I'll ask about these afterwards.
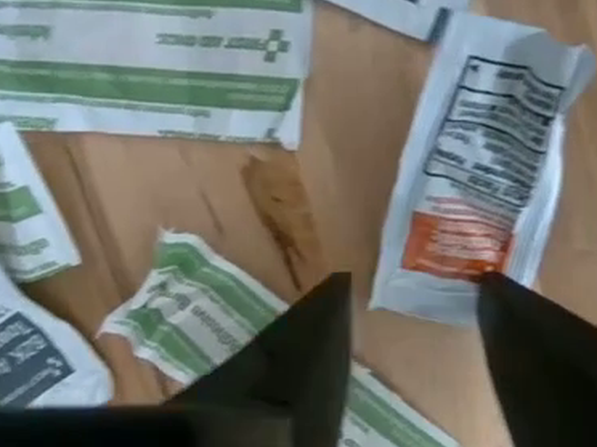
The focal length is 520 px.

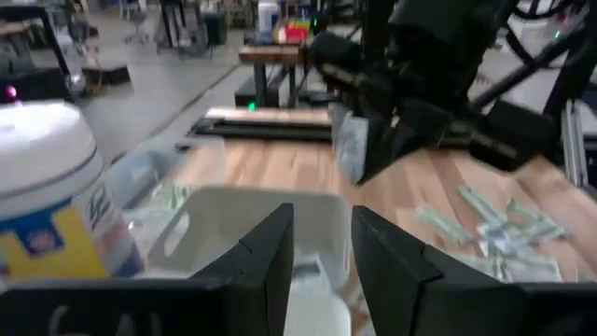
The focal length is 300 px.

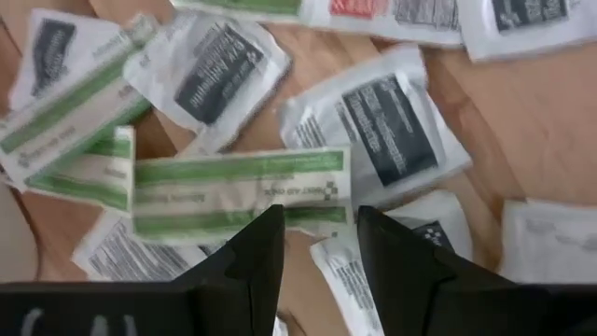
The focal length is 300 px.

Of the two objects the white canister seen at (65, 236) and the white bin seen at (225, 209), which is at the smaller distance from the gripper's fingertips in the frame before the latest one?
white canister
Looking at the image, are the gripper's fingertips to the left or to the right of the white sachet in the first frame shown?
right
